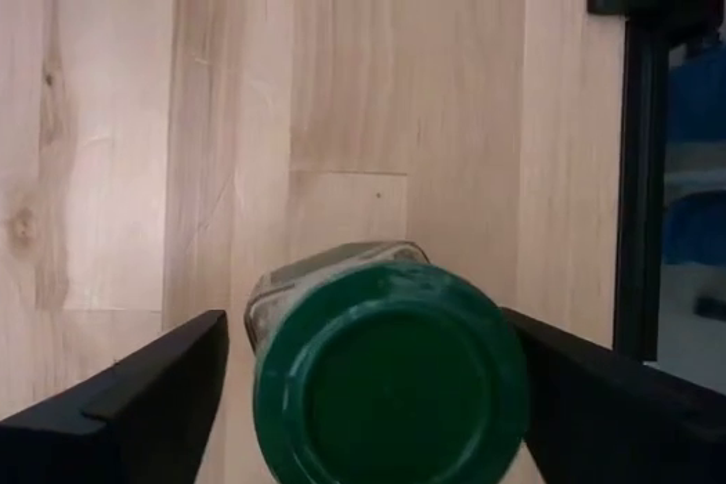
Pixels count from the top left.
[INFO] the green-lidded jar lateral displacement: Right: 2 mm
